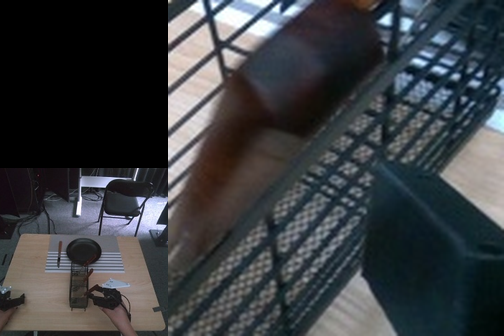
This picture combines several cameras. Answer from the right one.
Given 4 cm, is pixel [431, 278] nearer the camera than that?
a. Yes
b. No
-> b
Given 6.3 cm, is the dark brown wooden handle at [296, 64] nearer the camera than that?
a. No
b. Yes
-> a
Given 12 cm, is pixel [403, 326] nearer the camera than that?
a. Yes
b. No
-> a
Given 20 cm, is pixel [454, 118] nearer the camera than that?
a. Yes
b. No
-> b
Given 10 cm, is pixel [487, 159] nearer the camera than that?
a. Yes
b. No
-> b
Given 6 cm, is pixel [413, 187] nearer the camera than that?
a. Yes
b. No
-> b
